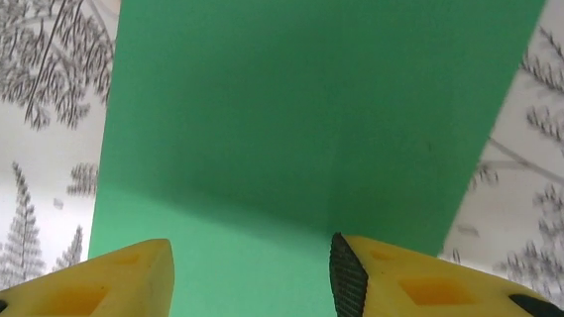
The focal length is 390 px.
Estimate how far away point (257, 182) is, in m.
0.10
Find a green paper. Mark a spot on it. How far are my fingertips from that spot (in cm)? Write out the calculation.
Where the fingertips would meet: at (254, 254), depth ~ 9.3 cm
Green paper: at (324, 28), depth ~ 9.1 cm
Forward = object depth - fingertip depth = 9.1 - 9.3 = -0.2 cm
Right of the fingertips ~ 1.6 cm
Down from the fingertips ~ -5.4 cm
Straight-line distance = sqrt(forward**2 + right**2 + down**2) = sqrt((-0.2)**2 + 1.6**2 + (-5.4)**2) = 5.6 cm
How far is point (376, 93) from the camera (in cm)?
9.2
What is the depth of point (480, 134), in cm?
8.9
